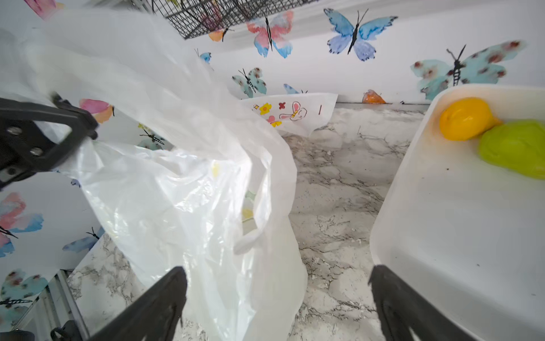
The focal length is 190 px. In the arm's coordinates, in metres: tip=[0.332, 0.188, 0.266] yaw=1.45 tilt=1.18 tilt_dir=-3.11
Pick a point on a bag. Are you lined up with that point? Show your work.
Bag: at (169, 200)
Going straight down, the gripper lands at: (334, 318)
Offset right in the picture ≈ -0.112 m
Offset up in the picture ≈ 0.072 m
Picture right, in the arm's axes = (cos(yaw), sin(yaw)) = (cos(1.45), sin(1.45)) = (0.121, 0.993)
Picture up, in the arm's axes = (-sin(yaw), cos(yaw)) = (-0.993, 0.121)
Move = offset right × picture right + offset up × picture up = -0.112 × (0.121, 0.993) + 0.072 × (-0.993, 0.121) = (-0.085, -0.103) m
New position = tip + move = (0.332, 0.188) + (-0.085, -0.103) = (0.247, 0.085) m
Length of the move = √((-0.085)² + (-0.103)²) = 0.134 m
Lined up (within 0.02 m)? 0.134 ≥ 0.02, so no
